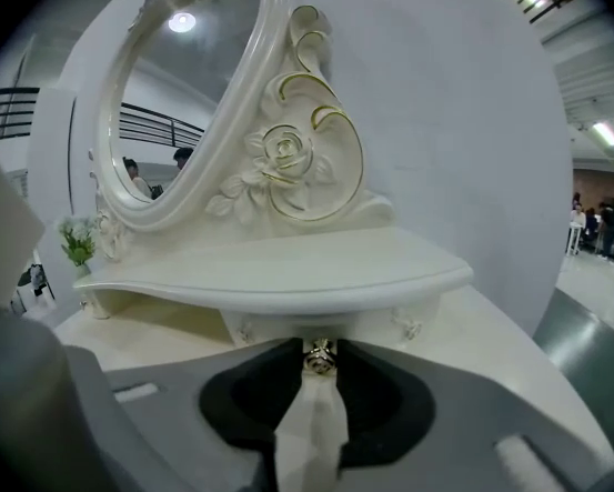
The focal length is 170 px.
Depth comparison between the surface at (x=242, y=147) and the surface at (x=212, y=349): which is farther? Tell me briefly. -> It would be the surface at (x=242, y=147).
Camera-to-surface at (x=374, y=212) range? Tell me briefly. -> Depth: 193mm.
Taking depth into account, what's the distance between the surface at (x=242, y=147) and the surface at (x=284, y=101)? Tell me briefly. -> I get 76mm.
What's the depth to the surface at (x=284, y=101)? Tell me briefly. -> 170mm or so.
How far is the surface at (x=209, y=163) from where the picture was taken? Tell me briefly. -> Roughly 199mm from the viewpoint.
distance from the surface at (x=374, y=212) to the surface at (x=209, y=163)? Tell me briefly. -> ~224mm
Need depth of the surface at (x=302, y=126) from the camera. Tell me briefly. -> Its depth is about 178mm.
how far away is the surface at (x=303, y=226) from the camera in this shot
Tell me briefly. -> The surface at (x=303, y=226) sits about 211mm away.
